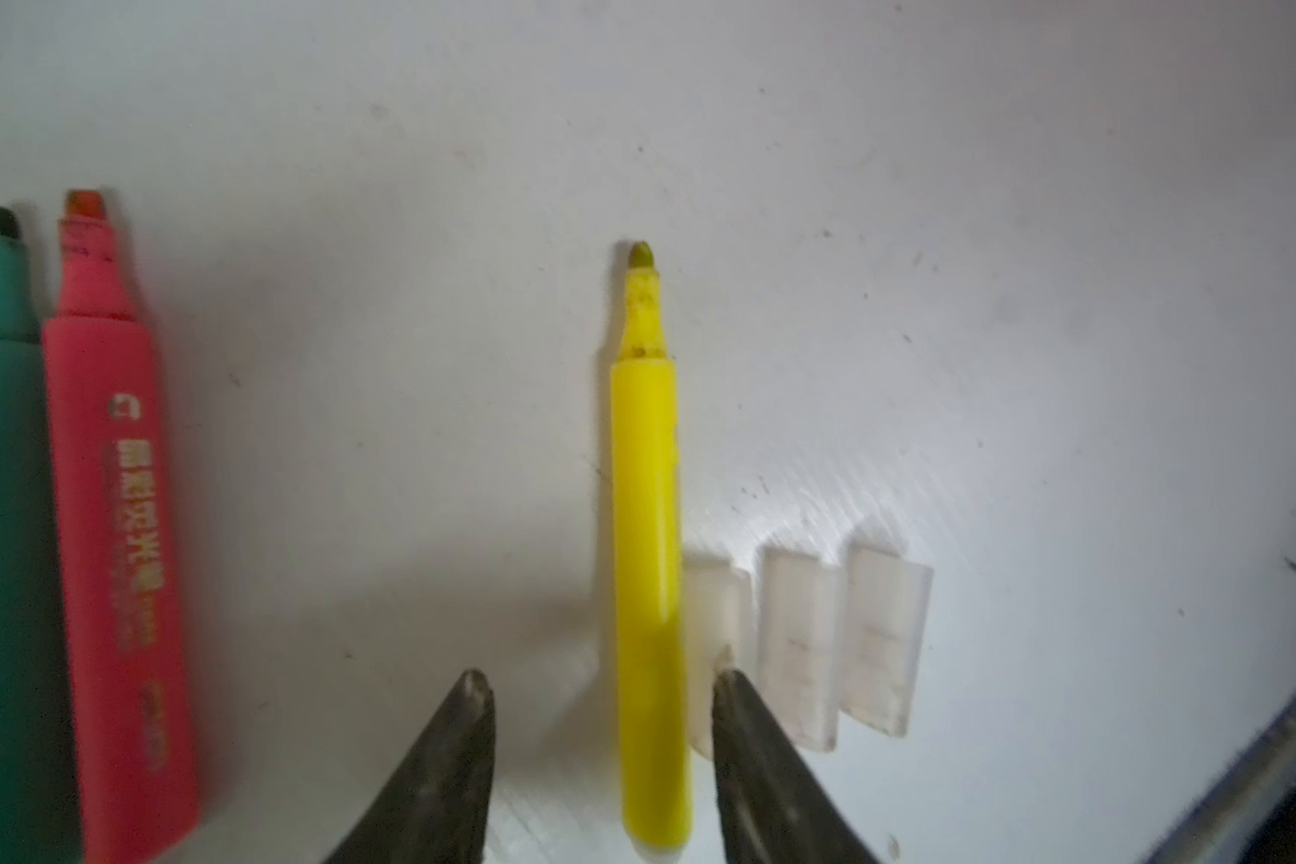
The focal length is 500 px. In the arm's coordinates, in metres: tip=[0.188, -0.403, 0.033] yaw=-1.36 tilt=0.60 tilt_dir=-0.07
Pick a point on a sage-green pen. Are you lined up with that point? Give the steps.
Sage-green pen: at (35, 806)
Where the gripper would land if lowered straight down: (591, 664)
Offset right in the picture ≈ -0.102 m
Offset up in the picture ≈ -0.015 m
Picture right, in the arm's axes = (cos(yaw), sin(yaw)) = (cos(-1.36), sin(-1.36)) = (0.209, -0.978)
Picture up, in the arm's axes = (-sin(yaw), cos(yaw)) = (0.978, 0.209)
Move = offset right * picture right + offset up * picture up = -0.102 * (0.209, -0.978) + (-0.015) * (0.978, 0.209) = (-0.036, 0.097) m
Target = tip + move = (0.188, -0.403) + (-0.036, 0.097) = (0.152, -0.306) m
Length of the move = sqrt((-0.036)^2 + 0.097^2) = 0.103 m
Lined up (within 0.02 m)? 0.103 >= 0.02, so no
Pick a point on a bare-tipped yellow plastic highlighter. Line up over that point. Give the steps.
Bare-tipped yellow plastic highlighter: at (643, 373)
Where the gripper would land if lowered straight down: (591, 664)
Offset right in the picture ≈ 0.008 m
Offset up in the picture ≈ 0.060 m
Picture right, in the arm's axes = (cos(yaw), sin(yaw)) = (cos(-1.36), sin(-1.36)) = (0.209, -0.978)
Picture up, in the arm's axes = (-sin(yaw), cos(yaw)) = (0.978, 0.209)
Move = offset right * picture right + offset up * picture up = 0.008 * (0.209, -0.978) + 0.060 * (0.978, 0.209) = (0.060, 0.005) m
Target = tip + move = (0.188, -0.403) + (0.060, 0.005) = (0.248, -0.398) m
Length of the move = sqrt(0.060^2 + 0.005^2) = 0.060 m
Already lined up (within 0.02 m)? 0.060 >= 0.02, so no
